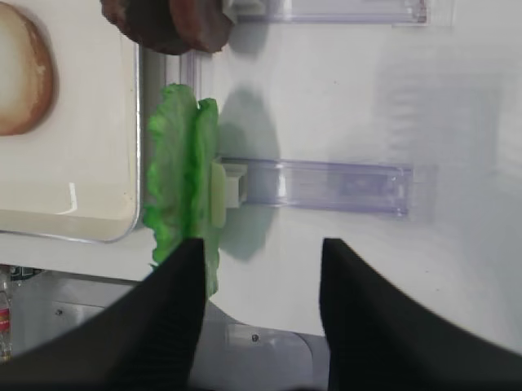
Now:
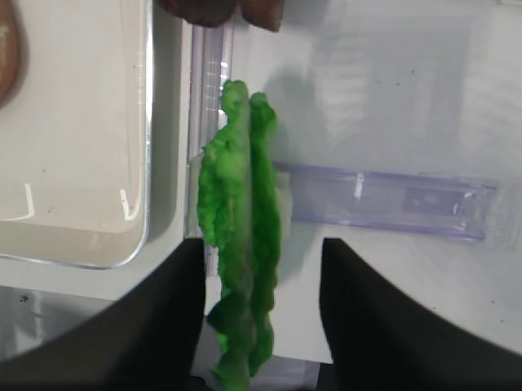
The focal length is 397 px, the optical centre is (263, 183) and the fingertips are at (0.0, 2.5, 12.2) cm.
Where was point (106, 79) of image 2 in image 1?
[111, 100]
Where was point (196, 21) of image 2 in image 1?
[160, 51]
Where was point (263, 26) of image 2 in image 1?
[200, 49]
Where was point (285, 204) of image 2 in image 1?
[230, 186]
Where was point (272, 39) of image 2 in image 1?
[229, 64]
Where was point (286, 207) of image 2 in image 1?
[232, 189]
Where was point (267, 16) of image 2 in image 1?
[197, 41]
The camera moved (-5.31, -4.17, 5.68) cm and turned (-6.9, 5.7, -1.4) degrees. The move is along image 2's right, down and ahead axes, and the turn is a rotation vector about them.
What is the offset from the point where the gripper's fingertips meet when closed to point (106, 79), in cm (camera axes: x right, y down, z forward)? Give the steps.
In image 1: (111, 100)
Lens distortion: small
With the camera's turn undone = (111, 100) rotated by (6.9, -5.7, 1.4) degrees = (60, 39)
Shift in x = 60 − 106 = -46 px
Pixels from centre = 60 − 263 = -203 px
Depth = (focal length × move right − pixels from centre × move ahead) / shift = (397 × (-5.31) − (-203) × 5.68) / (-46) = (-2108.07 − (-1153.04)) / (-46) = -955.03 / (-46) = 20.8 cm
Right of the camera = (x − centre x) × depth / focal length = (106 − 263) × 20.8 / 397 = -8.2 cm
Down from the camera = (y − centre y) × depth / focal length = (79 − 183) × 20.8 / 397 = -5.4 cm
From the fingertips = (right, down, depth) − fingertips = (-8.2, -5.4, 20.8) − (0.0, 2.5, 12.2) = (-8.2, -7.9, 8.6) cm
Would closing now pinch that exact spot? no
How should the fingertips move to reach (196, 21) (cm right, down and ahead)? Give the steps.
In image 1: (160, 51)
Lens distortion: small
With the camera's turn undone = (160, 51) rotated by (6.9, -5.7, 1.4) degrees = (114, -13)
Shift in x = 114 − 196 = -82 px
Pixels from centre = 114 − 263 = -149 px
Depth = (focal length × move right − pixels from centre × move ahead) / shift = (397 × (-5.31) − (-149) × 5.68) / (-82) = (-2108.07 − (-846.32)) / (-82) = -1261.75 / (-82) = 15.4 cm
Right of the camera = (x − centre x) × depth / focal length = (196 − 263) × 15.4 / 397 = -2.6 cm
Down from the camera = (y − centre y) × depth / focal length = (21 − 183) × 15.4 / 397 = -6.3 cm
From the fingertips = (right, down, depth) − fingertips = (-2.6, -6.3, 15.4) − (0.0, 2.5, 12.2) = (-2.6, -8.8, 3.2) cm
Would closing now pinch that exact spot? no
